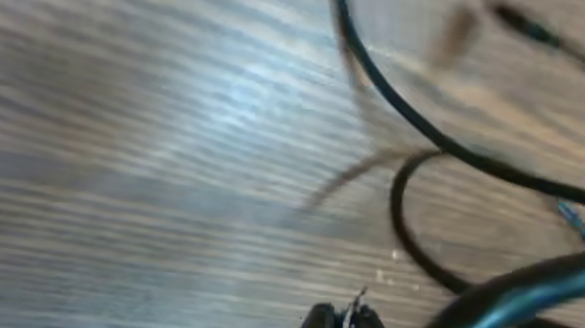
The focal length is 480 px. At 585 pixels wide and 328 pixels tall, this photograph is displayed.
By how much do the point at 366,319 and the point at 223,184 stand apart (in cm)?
10.6

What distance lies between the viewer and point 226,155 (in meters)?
0.179

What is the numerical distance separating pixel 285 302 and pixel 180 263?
0.145ft

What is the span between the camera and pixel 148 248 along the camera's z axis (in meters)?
0.175

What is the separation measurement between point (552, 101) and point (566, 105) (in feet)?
0.034

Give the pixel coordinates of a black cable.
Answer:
(568,282)

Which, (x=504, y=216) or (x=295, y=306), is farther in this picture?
(x=504, y=216)

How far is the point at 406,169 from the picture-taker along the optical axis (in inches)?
7.90

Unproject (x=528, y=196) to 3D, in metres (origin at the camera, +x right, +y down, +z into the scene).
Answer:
(0.116, 0.016, 0.221)

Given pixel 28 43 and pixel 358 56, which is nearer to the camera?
pixel 28 43

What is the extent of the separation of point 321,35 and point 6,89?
10.7 centimetres

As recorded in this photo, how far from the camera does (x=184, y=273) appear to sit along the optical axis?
0.586 feet

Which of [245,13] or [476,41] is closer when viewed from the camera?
[245,13]

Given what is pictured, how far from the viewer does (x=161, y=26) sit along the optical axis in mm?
169

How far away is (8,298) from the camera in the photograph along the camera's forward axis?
0.538ft

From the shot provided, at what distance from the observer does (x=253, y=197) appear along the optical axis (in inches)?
7.21

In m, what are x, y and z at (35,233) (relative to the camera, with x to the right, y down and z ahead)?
(-0.083, 0.023, 0.164)

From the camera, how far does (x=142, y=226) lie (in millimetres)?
173
